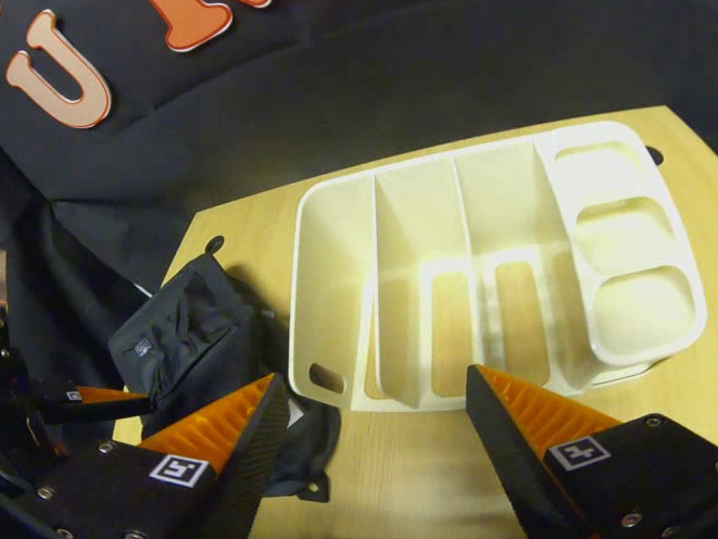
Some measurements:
Prompt: What's the distance from my viewpoint to the spot at pixel column 95, row 302?
1: 30.3 in
2: 19.0 in
3: 11.9 in
4: 48.4 in
Response: 1

Prompt: Tell me whether the spot at pixel column 295, row 133 is closer to the camera than the spot at pixel column 556, row 2.
1: Yes
2: No
Response: 2

Prompt: Along the viewing direction, how far away is the spot at pixel column 394, row 453?
1: 7.0 in
2: 3.6 in
3: 13.4 in
Response: 3

Prompt: The spot at pixel column 88, row 150 is how far from the camera?
1: 21.6 in
2: 10.0 in
3: 46.3 in
4: 99.6 in
Response: 1

Prompt: The spot at pixel column 127, row 146 is further than the spot at pixel column 128, row 453 by how much?
1: 27.9 in
2: 18.9 in
Response: 2

Prompt: From the spot at pixel column 95, row 302, how far is the spot at pixel column 128, row 453?
1: 38.3 in
2: 112.0 in
3: 78.3 in
4: 54.7 in
Response: 1

Prompt: Find the distance between the spot at pixel column 127, row 146 and the spot at pixel column 556, row 2.
1: 16.6 in
2: 111.7 in
3: 59.2 in
4: 31.4 in
Response: 4

